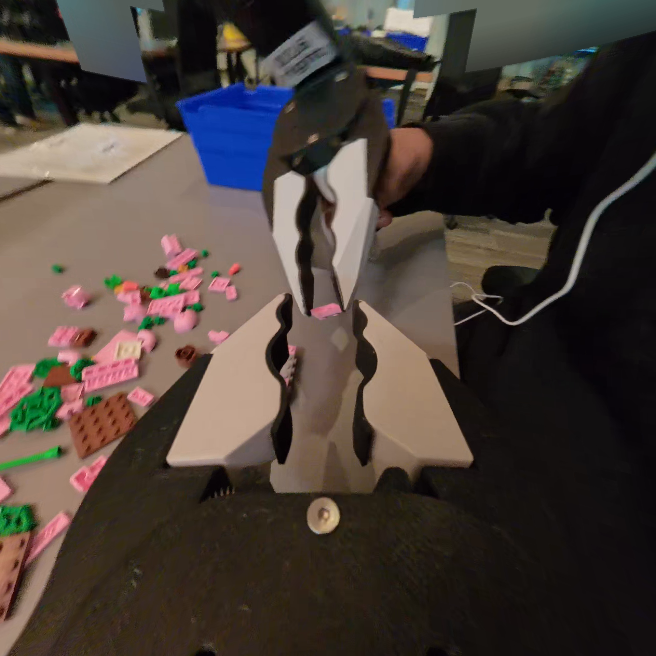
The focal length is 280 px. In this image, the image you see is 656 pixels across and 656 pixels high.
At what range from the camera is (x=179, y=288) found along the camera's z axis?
256 mm

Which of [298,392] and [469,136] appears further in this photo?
[469,136]

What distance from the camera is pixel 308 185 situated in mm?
181

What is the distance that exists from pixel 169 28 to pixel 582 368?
487.9 cm

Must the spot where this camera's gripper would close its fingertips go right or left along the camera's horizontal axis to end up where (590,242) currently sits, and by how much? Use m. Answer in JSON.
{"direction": "right", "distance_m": 0.174}

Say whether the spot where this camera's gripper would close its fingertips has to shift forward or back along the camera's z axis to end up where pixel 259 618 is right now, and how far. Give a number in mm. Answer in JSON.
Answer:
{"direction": "back", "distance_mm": 113}

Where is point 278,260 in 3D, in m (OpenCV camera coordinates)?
(-0.056, -0.077, 0.314)

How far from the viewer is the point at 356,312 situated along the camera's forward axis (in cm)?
12.8

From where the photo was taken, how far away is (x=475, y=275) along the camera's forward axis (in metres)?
1.536

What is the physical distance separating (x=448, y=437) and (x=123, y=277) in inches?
12.83

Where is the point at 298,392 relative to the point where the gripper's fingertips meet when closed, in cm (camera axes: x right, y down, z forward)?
(-2.2, 6.2, 5.1)

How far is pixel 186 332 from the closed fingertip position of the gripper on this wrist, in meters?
0.148

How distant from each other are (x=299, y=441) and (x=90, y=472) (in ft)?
0.386

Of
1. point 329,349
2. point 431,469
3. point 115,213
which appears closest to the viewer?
point 431,469

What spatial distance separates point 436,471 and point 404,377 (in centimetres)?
2.9

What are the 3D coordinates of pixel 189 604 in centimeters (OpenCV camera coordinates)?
(-2.0, 4.0, 4.0)

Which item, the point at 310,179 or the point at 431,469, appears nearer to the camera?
the point at 431,469

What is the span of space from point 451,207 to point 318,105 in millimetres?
176

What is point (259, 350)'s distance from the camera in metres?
0.097

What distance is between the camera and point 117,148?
1.706ft

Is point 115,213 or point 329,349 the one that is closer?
point 329,349

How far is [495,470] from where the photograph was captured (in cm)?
6.2

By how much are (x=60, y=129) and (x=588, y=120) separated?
4197 millimetres

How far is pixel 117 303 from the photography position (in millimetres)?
253

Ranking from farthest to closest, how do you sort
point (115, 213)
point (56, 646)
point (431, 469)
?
point (115, 213), point (431, 469), point (56, 646)

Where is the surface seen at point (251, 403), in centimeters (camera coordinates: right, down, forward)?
(-2.1, 2.1, 7.7)

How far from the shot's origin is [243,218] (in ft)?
1.228
